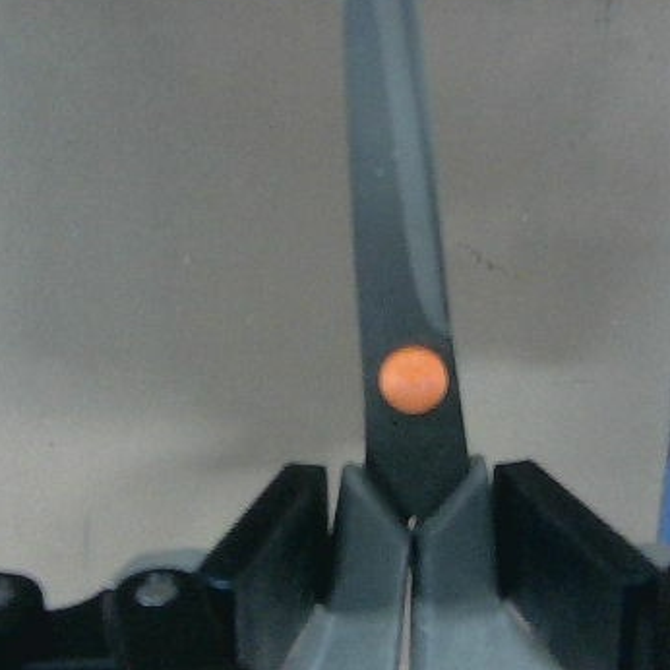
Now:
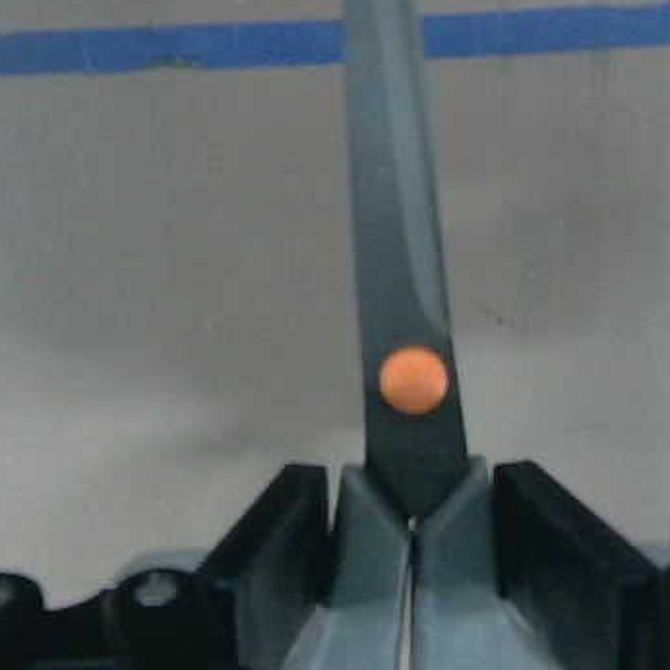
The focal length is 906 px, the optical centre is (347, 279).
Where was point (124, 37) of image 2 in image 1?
out of view
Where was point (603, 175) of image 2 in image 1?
[603, 115]
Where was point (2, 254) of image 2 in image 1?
out of view
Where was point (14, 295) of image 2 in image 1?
out of view
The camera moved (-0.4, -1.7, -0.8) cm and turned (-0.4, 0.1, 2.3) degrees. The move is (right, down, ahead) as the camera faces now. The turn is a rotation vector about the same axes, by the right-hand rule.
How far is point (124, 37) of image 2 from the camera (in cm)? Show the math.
In image 1: out of view, so can't triangulate
Depth by eye ≈ 21.5 cm
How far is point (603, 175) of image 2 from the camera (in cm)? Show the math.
In image 1: (603, 115)
Lens distortion: small
With the camera's turn undone = (603, 115) rotated by (0.4, -0.1, -2.3) degrees = (595, 98)
Shift in y = 98 − 175 = -77 px
Pixels from centre = 98 − 279 = -181 px
Depth = (focal length × move down − pixels from centre × move ahead) ÷ shift = (906 × (-1.7) − (-181) × (-0.8)) ÷ (-77) = (-1540.2 − 144.8) ÷ (-77) = -1685 ÷ (-77) = 21.9 cm
